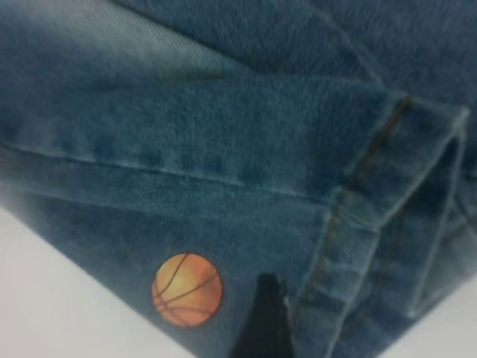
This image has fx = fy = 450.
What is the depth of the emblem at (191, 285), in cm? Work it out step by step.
True span ≈ 3.6 cm
Edges: (161, 315), (213, 264)
Apparent span = √((213 - 161)² + (315 - 264)²) = 73 px
Distance = focal length · true span / apparent span = 450 · 3.6 / 73 = 22.2 cm
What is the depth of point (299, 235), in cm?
20.4
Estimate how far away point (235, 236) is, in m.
0.209
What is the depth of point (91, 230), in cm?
21.7
